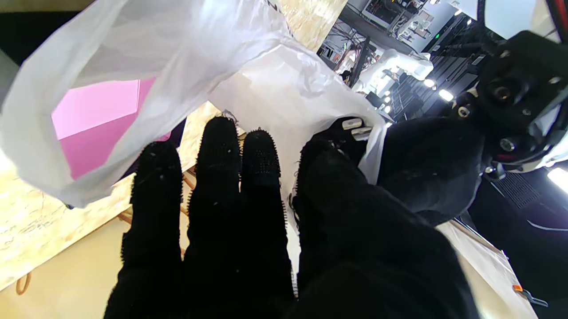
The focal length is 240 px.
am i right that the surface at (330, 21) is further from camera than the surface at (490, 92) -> yes
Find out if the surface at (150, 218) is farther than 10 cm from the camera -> no
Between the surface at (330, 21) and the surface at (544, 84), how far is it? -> A straight line from the surface at (544, 84) to the surface at (330, 21) would be 68.2 cm long.
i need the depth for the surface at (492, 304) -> The z-distance from the camera to the surface at (492, 304) is 69.5 cm.
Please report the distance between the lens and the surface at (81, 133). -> The camera sees the surface at (81, 133) at a depth of 24.8 cm.
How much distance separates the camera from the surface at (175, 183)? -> The surface at (175, 183) lies at roughly 9.4 cm from the camera.
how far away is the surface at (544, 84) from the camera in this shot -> The photo places the surface at (544, 84) at a depth of 12.4 cm.
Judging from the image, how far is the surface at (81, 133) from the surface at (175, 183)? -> The distance of the surface at (81, 133) from the surface at (175, 183) is about 22.5 cm.
